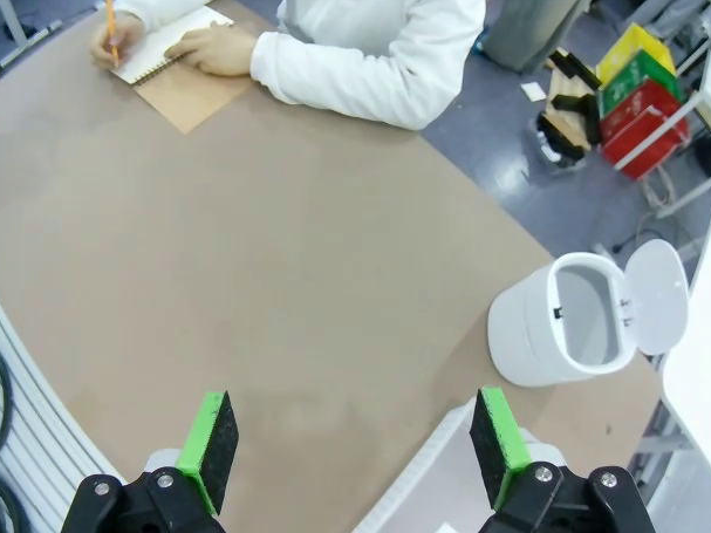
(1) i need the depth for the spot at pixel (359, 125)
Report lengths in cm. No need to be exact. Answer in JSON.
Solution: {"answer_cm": 59}
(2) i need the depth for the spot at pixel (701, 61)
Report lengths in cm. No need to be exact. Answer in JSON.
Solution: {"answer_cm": 217}
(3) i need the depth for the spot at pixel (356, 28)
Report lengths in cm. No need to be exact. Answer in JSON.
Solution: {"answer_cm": 60}
